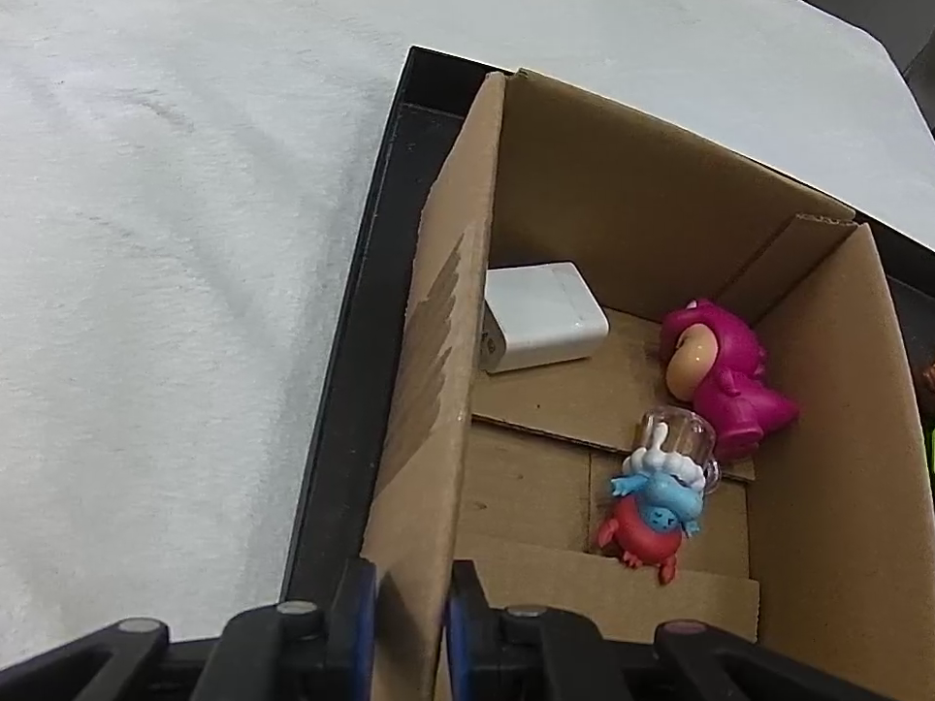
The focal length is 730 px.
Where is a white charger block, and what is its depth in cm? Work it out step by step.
Pixel: (542, 329)
Edges: (537, 264), (546, 366)
Apparent size = √((546 − 537)² + (366 − 264)²) = 102 px
Actual size ≈ 3.9 cm
Distance = focal length × actual size ÷ apparent size = 730 × 3.9 ÷ 102 = 27.9 cm
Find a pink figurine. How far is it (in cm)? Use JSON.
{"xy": [726, 374], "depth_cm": 24.9}
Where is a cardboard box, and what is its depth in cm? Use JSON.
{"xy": [848, 437], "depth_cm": 21.9}
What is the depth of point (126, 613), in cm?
20.6
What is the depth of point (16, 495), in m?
0.212
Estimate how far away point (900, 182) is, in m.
0.446
